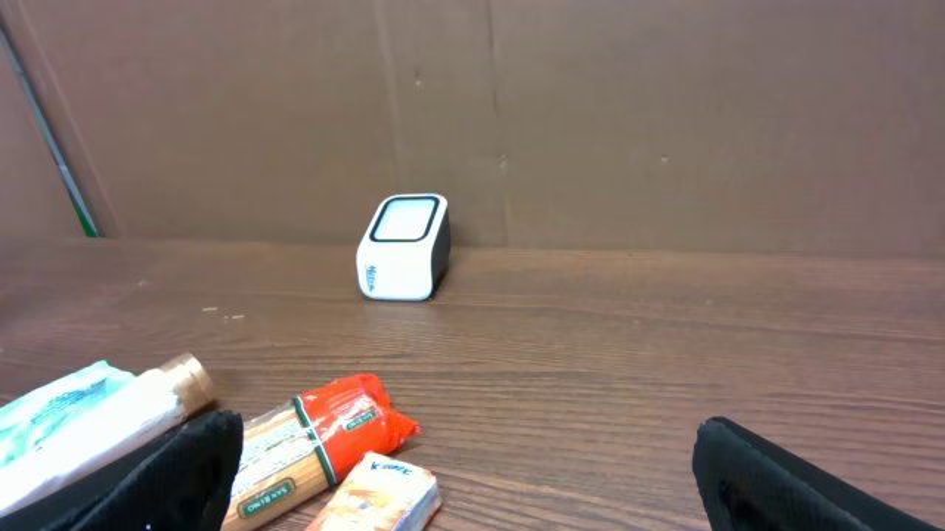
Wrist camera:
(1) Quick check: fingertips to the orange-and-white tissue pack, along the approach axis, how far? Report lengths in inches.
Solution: around 4.6 in
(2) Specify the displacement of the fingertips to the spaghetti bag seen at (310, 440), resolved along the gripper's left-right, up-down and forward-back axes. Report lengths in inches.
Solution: 4.1 in to the left, 6.5 in down and 6.5 in forward
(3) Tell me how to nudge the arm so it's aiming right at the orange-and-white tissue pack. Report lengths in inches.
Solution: 1.9 in to the left and 6.4 in down
